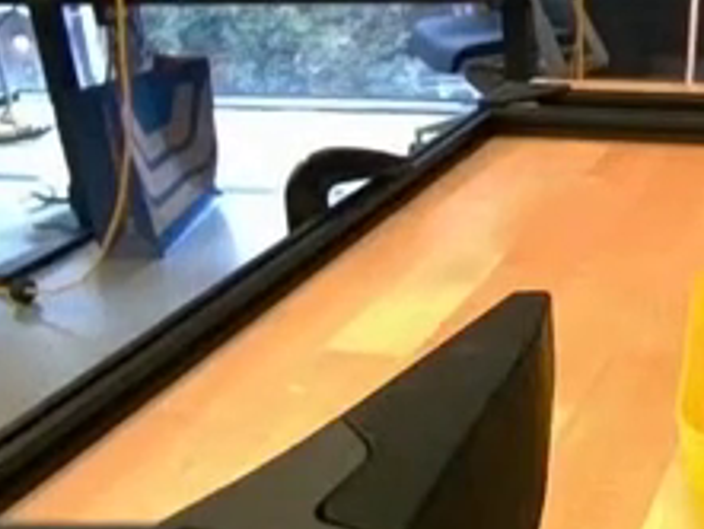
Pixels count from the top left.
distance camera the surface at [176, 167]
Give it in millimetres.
3286
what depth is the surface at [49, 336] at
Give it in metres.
2.725
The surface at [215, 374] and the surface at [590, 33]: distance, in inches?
102.4
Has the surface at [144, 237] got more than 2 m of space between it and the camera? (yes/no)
Yes.
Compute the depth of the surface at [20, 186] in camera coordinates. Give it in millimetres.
3790
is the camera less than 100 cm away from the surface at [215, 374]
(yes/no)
Yes.
